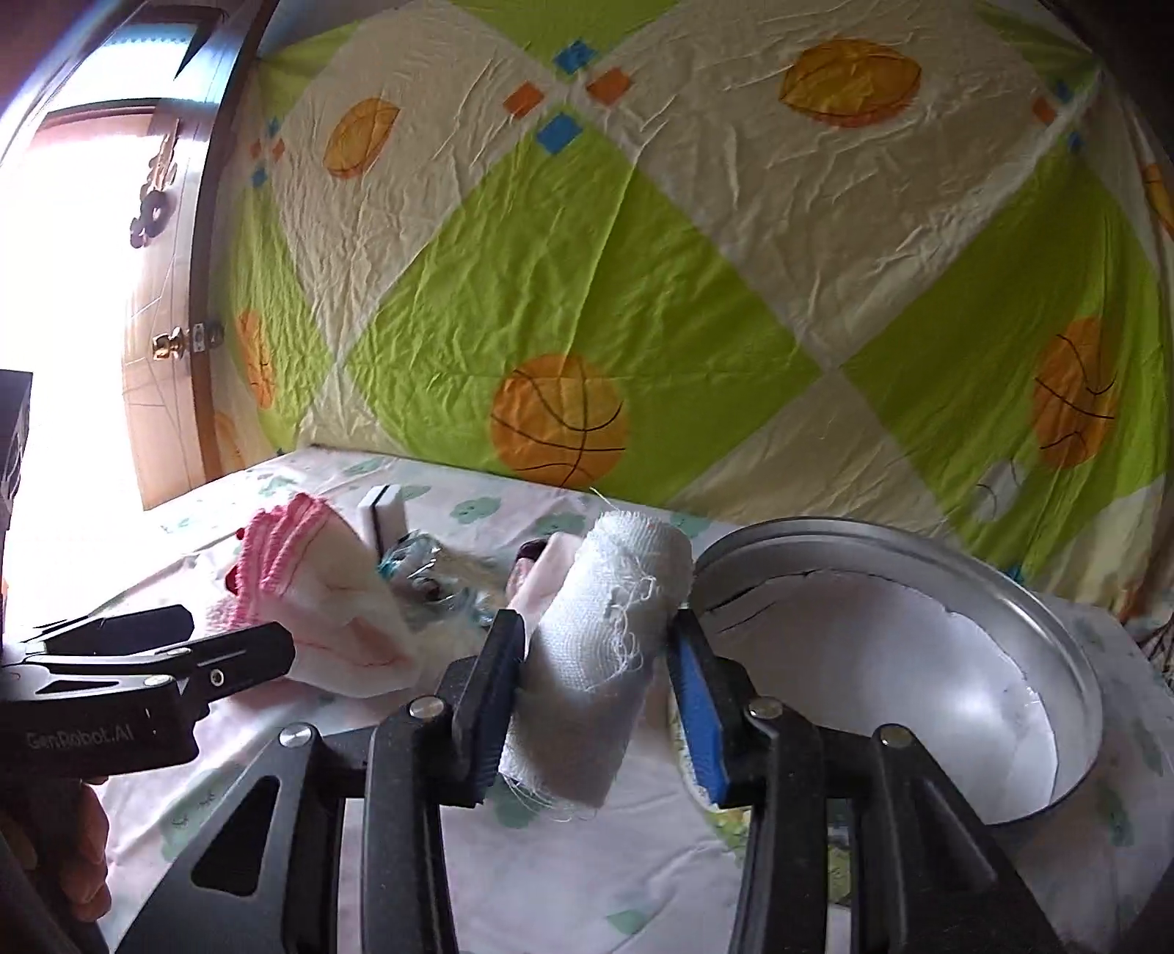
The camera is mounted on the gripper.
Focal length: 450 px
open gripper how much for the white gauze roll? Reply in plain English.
1.3 in or so.
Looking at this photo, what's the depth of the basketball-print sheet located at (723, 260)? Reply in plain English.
Looks like 12.8 in.
